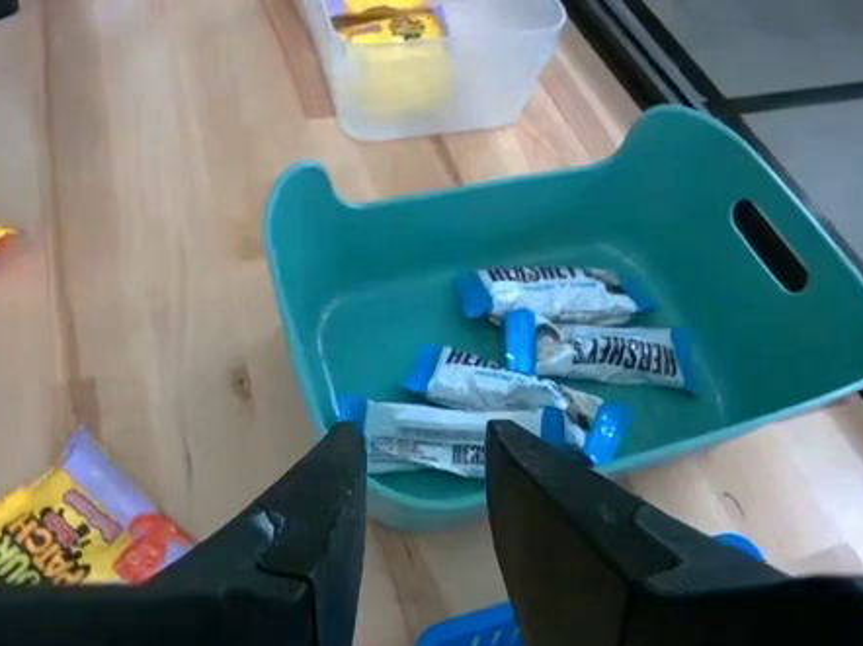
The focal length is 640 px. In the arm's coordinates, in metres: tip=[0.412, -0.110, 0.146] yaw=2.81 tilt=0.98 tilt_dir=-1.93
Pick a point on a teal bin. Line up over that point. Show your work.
Teal bin: at (791, 321)
Where the gripper would land: (393, 636)
Error right in the image ~ 0.155 m
Error up in the image ~ 0.105 m
Image right, in the arm's axes = (cos(yaw), sin(yaw)) = (cos(2.81), sin(2.81)) = (-0.946, 0.326)
Image up, in the arm's axes = (-sin(yaw), cos(yaw)) = (-0.326, -0.946)
Move = error right * image right + error up * image up = 0.155 * (-0.946, 0.326) + 0.105 * (-0.326, -0.946) = (-0.181, -0.049) m
Target = tip + move = (0.412, -0.110) + (-0.181, -0.049) = (0.231, -0.159) m
Length of the move = sqrt((-0.181)**2 + (-0.049)**2) = 0.188 m
Lined up before moving (within 0.02 m)? 0.188 >= 0.02, so no
